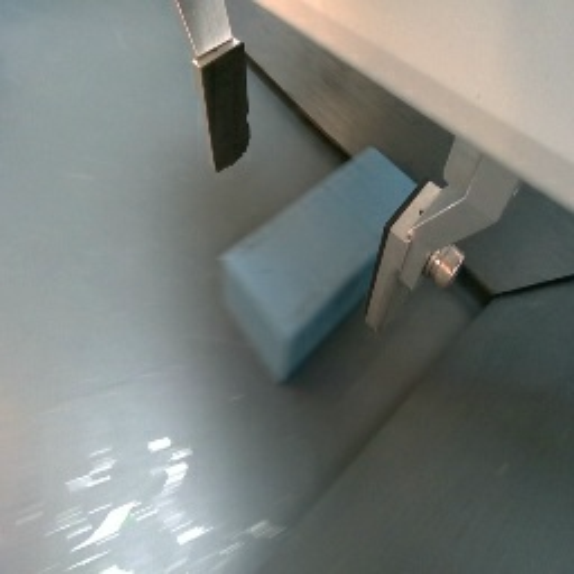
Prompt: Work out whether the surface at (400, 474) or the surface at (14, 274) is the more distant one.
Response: the surface at (14, 274)

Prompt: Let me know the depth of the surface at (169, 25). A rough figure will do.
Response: 283 mm

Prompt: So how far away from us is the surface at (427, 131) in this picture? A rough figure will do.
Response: 189 mm

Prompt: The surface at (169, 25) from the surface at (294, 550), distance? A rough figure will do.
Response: 298 mm

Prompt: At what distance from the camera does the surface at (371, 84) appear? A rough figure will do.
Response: 207 mm

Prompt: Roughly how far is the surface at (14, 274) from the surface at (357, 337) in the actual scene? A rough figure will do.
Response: 159 mm

